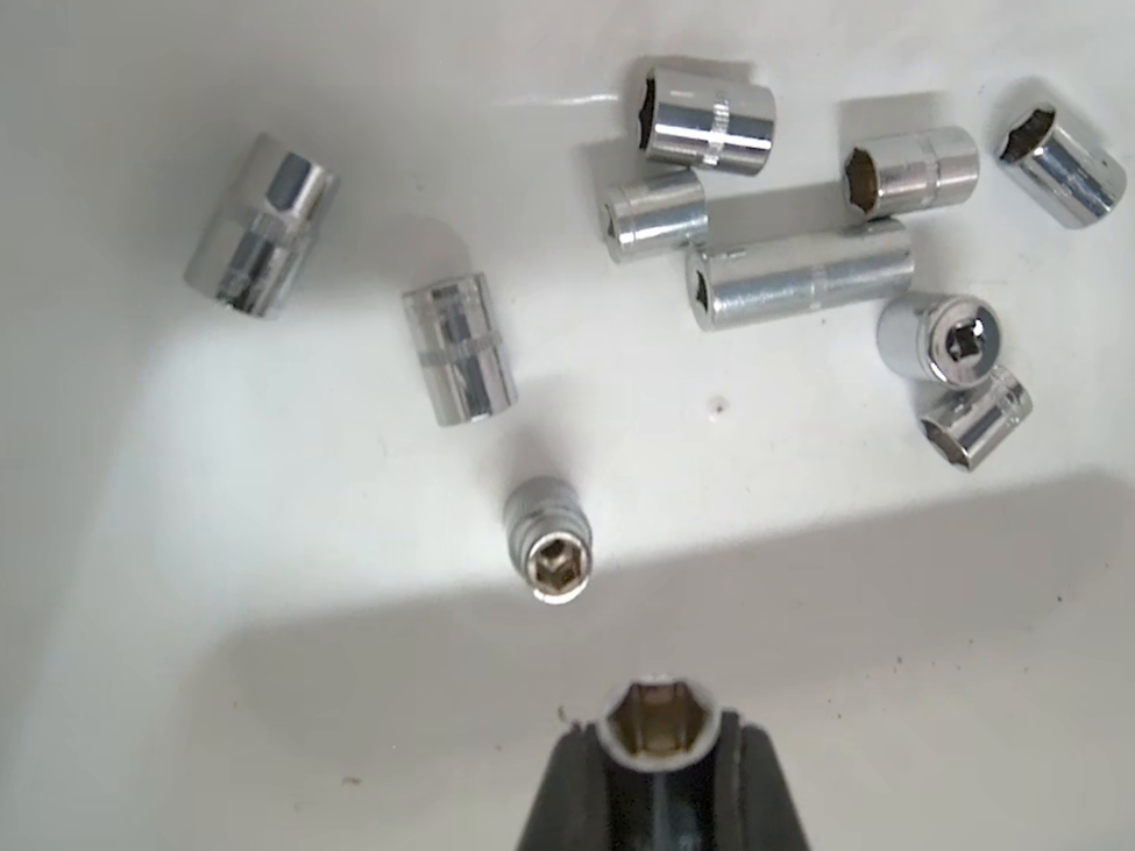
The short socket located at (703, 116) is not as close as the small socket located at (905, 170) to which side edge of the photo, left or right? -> right
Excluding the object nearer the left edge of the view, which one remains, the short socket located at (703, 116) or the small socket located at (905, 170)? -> the small socket
